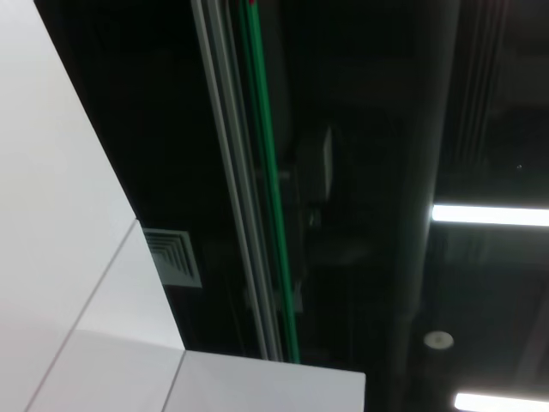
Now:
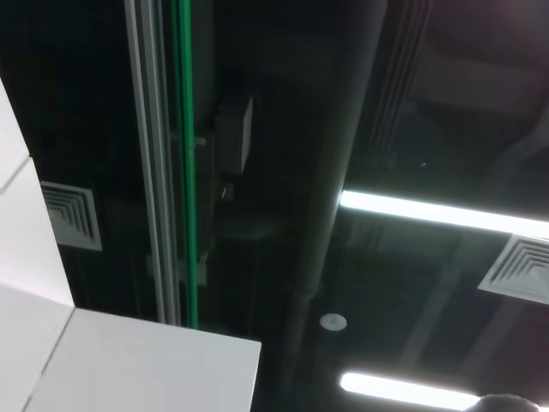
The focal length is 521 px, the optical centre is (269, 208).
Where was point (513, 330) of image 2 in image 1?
out of view
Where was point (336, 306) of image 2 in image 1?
[440, 323]
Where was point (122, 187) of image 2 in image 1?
[214, 225]
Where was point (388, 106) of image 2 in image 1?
[471, 114]
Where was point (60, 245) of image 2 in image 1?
[165, 286]
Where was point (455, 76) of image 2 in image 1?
[540, 75]
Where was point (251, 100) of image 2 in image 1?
[329, 128]
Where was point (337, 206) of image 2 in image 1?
[429, 221]
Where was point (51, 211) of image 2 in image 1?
[154, 257]
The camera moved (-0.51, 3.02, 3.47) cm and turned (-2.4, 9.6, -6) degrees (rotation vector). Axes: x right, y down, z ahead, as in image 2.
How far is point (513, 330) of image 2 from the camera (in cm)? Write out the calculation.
Match in image 1: out of view, so can't triangulate
Depth ≈ 370.6 cm
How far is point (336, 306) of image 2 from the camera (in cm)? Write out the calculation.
Match in image 1: (440, 323)
Lens distortion: small
Corrected for the turn = (440, 323) rotated by (2.4, -9.6, 6) degrees = (336, 308)
Shift in y = 308 - 306 = 2 px, too small to triangulate
Depth ≈ 376.6 cm
